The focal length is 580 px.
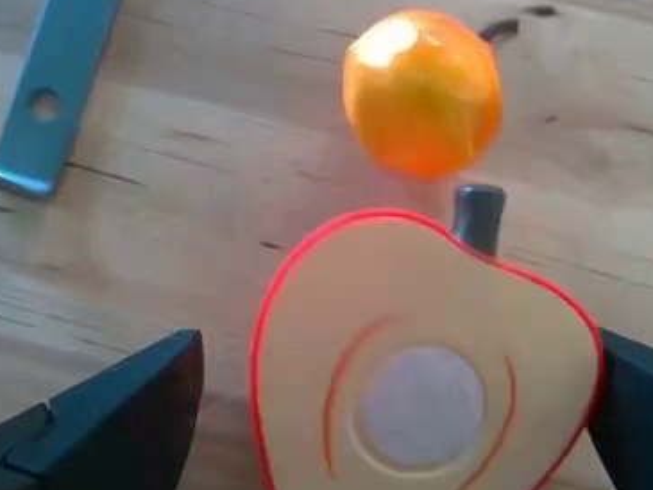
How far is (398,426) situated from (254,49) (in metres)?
0.085

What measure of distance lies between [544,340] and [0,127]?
0.117 meters

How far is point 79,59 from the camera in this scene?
126 millimetres

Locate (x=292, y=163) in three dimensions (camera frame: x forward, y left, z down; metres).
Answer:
(0.123, 0.007, -0.017)

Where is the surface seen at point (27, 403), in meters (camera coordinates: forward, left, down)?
(0.116, 0.060, 0.032)

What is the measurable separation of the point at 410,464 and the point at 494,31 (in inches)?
3.67

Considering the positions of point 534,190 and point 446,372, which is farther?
point 534,190

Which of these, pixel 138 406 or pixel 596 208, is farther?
pixel 596 208

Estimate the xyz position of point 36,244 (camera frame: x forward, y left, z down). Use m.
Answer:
(0.121, 0.060, 0.000)

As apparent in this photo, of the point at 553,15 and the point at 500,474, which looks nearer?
the point at 500,474

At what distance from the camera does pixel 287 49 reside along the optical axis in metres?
0.127

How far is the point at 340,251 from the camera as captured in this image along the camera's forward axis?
8.8 centimetres

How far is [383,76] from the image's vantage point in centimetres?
10.1

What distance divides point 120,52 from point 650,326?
0.127 m

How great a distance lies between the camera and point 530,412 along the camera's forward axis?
88 mm

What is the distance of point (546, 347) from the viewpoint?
0.088 metres

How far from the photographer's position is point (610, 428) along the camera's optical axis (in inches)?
3.59

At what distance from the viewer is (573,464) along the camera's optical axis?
11.3 centimetres

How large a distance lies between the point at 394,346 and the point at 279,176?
0.050 meters

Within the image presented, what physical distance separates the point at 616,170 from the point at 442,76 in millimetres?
50

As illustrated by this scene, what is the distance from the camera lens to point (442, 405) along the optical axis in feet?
0.289
